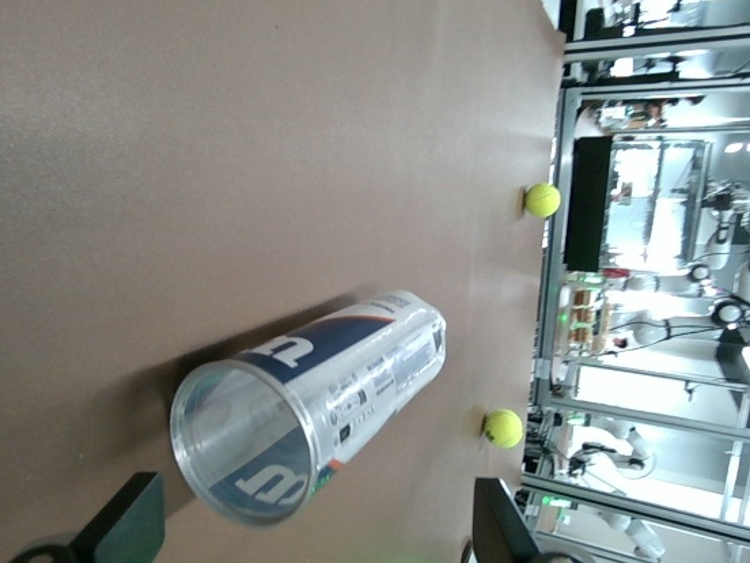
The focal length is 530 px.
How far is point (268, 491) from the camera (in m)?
0.23
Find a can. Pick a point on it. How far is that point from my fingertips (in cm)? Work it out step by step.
Where the fingertips would meet: pixel (319, 507), depth ≈ 16.4 cm
Can: pixel (321, 397), depth ≈ 23.6 cm
Ahead = object depth - fingertip depth = 23.6 - 16.4 = 7.2 cm
Right of the fingertips ≈ -0.3 cm
Down from the fingertips ≈ -2.2 cm
Total distance = √(ahead² + right² + down²) = √(7.2² + (-0.3)² + (-2.2)²) = 7.5 cm
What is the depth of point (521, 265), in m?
1.12
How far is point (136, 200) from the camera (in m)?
0.21
